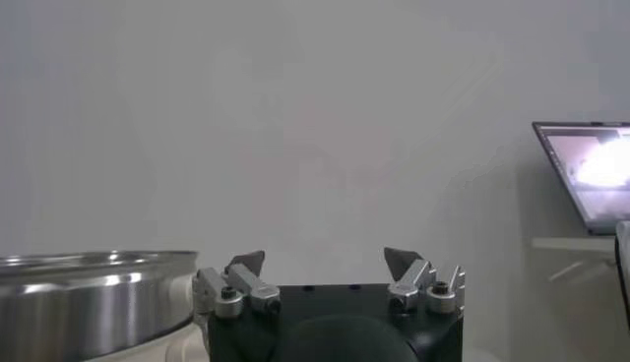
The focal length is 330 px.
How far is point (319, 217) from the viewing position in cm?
72.3

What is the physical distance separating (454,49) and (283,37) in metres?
0.40

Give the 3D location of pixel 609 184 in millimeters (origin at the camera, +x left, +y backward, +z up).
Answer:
(-547, -600, 5)

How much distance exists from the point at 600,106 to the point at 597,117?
30mm

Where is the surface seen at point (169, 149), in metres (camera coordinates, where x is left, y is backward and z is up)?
(0.336, -0.737, 0.086)

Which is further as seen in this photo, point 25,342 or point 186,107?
point 186,107

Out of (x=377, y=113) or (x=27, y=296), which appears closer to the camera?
(x=27, y=296)

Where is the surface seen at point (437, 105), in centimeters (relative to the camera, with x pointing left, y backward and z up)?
(-27.5, -73.7, 18.5)

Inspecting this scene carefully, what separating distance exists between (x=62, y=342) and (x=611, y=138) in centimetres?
92.9

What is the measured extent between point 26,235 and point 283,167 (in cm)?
58.3

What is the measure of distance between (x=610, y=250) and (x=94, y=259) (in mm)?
772

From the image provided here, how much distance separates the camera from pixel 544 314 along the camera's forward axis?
0.68 metres

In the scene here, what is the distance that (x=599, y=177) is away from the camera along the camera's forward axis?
1.992ft

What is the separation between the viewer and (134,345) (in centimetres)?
27.3

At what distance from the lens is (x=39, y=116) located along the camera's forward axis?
2.410 ft

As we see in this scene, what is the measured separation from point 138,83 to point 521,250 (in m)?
0.94

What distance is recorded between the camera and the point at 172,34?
758 mm

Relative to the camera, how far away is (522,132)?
737 mm

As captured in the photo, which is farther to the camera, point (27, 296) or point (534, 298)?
point (534, 298)

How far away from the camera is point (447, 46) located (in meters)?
0.75

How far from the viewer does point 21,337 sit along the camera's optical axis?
8.90 inches
